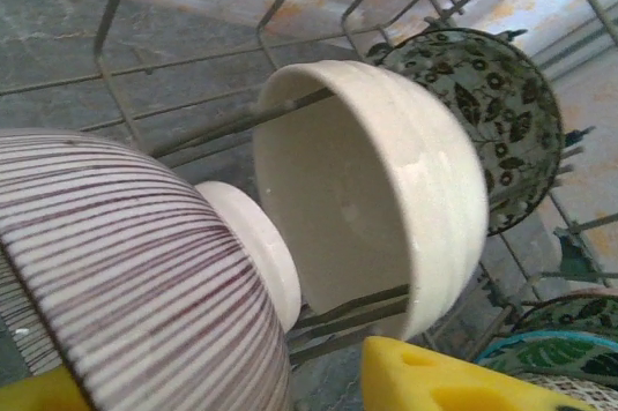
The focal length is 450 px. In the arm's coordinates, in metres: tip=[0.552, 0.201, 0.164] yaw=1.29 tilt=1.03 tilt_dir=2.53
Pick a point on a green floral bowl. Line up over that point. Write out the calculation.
Green floral bowl: pixel (483, 111)
Spot straight below the gripper: (119, 396)
Error right in the image: about 0.175 m
Error up in the image: about 0.162 m
Image right, in the arm's axes = (cos(yaw), sin(yaw)) = (cos(1.29), sin(1.29)) = (0.277, 0.961)
Image up, in the arm's axes = (-sin(yaw), cos(yaw)) = (-0.961, 0.277)
Move = error right * image right + error up * image up = 0.175 * (0.277, 0.961) + 0.162 * (-0.961, 0.277) = (-0.107, 0.213) m
Target = tip + move = (0.552, 0.201) + (-0.107, 0.213) = (0.445, 0.414) m
Distance to move = sqrt((-0.107)^2 + 0.213^2) = 0.238 m
Already lined up (within 0.02 m)? 0.238 >= 0.02, so no
